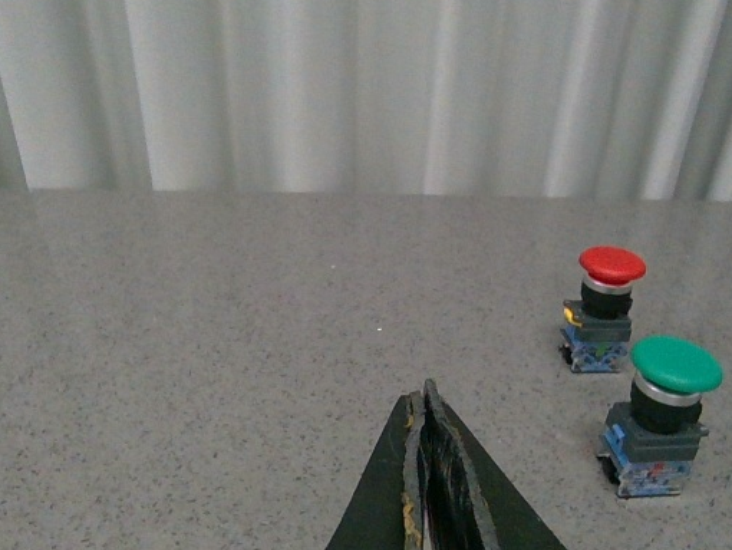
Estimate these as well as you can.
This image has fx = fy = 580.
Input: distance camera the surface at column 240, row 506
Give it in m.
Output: 0.277 meters.
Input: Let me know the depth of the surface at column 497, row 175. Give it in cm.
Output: 68.1 centimeters.
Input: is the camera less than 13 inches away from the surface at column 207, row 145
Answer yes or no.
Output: No.
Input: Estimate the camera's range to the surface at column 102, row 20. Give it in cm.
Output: 61.7 centimeters.
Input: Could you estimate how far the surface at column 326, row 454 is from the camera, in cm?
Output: 31.0 centimeters.
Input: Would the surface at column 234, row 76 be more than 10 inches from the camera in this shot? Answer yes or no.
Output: Yes.
